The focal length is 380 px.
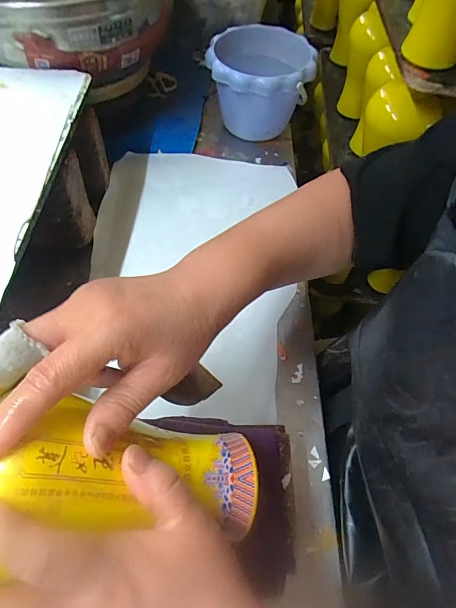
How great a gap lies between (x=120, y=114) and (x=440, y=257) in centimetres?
52.0

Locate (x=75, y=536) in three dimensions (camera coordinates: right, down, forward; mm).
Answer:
(-70, 107, 173)

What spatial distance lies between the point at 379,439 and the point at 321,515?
0.378ft

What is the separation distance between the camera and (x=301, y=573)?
310mm

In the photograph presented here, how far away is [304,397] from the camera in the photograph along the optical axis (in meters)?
0.39

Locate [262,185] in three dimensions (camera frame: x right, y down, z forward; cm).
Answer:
(5.1, -17.6, 55.8)

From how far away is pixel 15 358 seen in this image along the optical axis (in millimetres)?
194

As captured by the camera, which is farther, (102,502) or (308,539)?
(308,539)

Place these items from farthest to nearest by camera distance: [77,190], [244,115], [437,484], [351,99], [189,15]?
[351,99], [189,15], [244,115], [77,190], [437,484]

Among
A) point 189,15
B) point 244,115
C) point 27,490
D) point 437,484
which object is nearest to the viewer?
point 27,490

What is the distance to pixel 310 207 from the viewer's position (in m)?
0.32

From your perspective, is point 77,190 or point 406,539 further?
point 77,190

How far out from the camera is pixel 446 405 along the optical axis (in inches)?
8.88

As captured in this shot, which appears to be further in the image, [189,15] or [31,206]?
[189,15]

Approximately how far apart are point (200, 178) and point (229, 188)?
4.7 cm

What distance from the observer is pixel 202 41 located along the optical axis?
69.4 centimetres

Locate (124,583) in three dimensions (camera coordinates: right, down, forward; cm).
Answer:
(-4.9, 13.3, 17.9)

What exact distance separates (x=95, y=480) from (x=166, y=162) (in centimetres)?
49.0

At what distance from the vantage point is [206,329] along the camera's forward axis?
0.766ft

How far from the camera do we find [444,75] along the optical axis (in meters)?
0.46

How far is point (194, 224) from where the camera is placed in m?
0.51

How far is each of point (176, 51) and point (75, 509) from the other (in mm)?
787

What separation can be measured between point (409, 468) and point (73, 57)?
530mm
